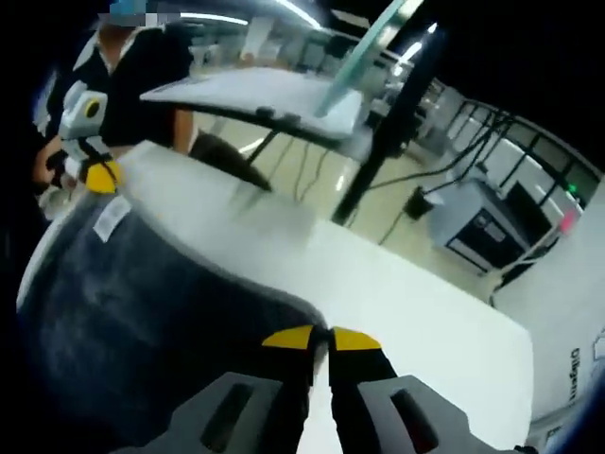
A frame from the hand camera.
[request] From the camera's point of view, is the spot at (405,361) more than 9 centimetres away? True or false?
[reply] True
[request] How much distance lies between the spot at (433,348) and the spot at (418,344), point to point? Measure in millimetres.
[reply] 32 millimetres
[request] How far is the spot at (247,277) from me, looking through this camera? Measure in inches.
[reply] 8.2 inches
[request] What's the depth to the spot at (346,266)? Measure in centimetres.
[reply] 26.0 centimetres
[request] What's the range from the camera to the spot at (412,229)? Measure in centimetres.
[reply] 172.1 centimetres
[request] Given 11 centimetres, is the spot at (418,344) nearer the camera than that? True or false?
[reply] False
